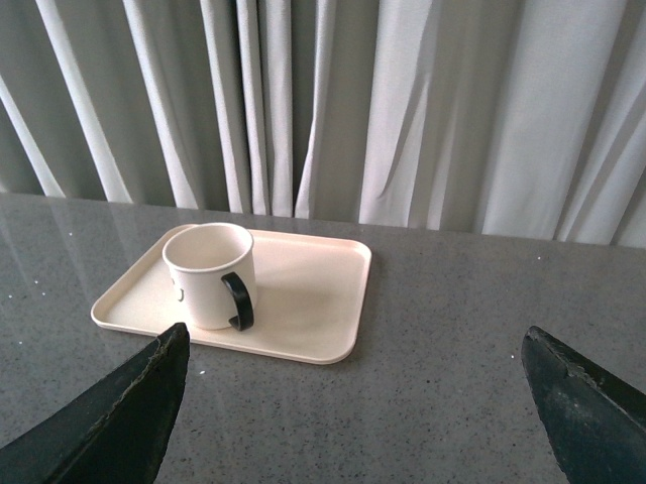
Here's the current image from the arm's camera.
Q1. i need the depth for the spot at pixel x=33, y=212
Give it in cm.
A1. Approximately 70 centimetres

Q2. The spot at pixel x=600, y=313 closer than 100 centimetres to the lens? (yes/no)
A2. Yes

Q3. How far is the spot at pixel x=279, y=433 from where the picture was taken (cm)?
A3. Approximately 34 centimetres

Q4. How far is the spot at pixel x=609, y=75 located from the spot at pixel x=597, y=34 (cm)?
A4. Approximately 5 centimetres

